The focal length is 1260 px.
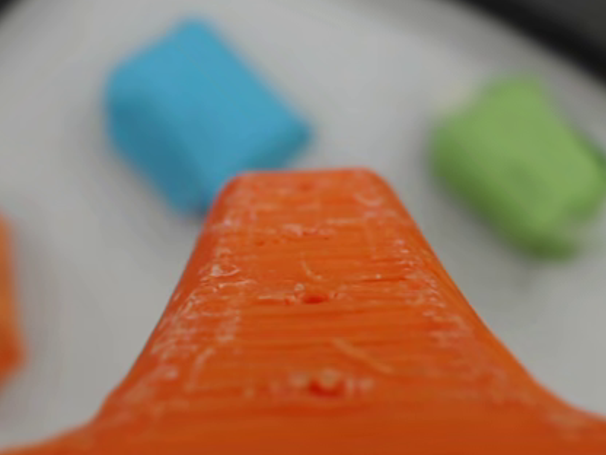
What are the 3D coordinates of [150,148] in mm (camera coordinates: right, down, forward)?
(-34, -18, 279)

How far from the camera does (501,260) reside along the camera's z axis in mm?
286

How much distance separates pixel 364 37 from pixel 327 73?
0.014m

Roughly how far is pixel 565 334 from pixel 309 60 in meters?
0.090

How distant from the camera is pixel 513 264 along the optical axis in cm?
28.6

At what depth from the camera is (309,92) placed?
0.992 feet

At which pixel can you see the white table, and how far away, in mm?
[70,331], 274 mm

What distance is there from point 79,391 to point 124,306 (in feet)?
0.069

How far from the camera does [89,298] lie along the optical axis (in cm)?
27.8

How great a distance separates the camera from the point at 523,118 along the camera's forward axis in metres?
0.277

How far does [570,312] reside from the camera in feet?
0.924

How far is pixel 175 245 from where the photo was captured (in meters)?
0.295

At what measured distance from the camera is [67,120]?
29.7cm

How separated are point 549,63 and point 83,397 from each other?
0.136 m

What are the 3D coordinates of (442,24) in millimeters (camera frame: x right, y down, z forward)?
(34, -51, 311)
